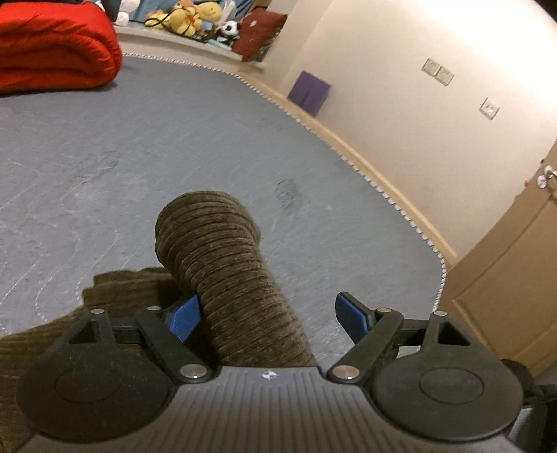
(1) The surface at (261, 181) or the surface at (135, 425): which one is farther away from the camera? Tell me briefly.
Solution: the surface at (261, 181)
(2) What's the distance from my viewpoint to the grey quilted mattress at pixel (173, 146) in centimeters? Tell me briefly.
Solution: Around 49.3 centimetres.
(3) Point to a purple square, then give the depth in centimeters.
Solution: (309, 92), 131.8 centimetres
